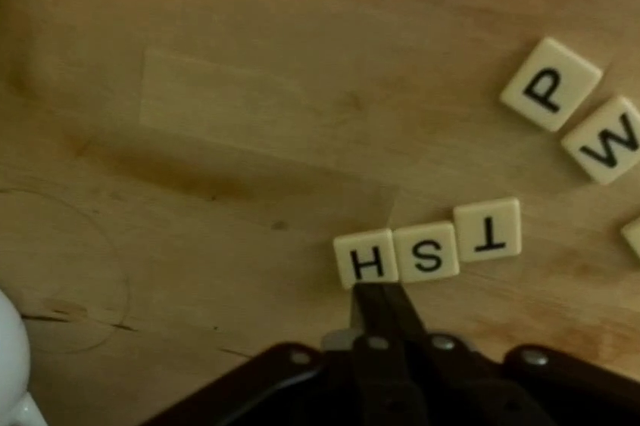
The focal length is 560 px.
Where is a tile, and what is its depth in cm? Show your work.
Pixel: (554, 81)
Endpoints: (523, 65), (578, 105)
Apparent size = sqrt((578 - 523)**2 + (105 - 65)**2) = 68 px
Real size ~ 1.9 cm
Depth = focal length * real size / apparent size = 560 * 1.9 / 68 = 15.6 cm
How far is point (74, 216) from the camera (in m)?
0.187
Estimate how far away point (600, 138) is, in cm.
15.2
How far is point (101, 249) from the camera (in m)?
0.193
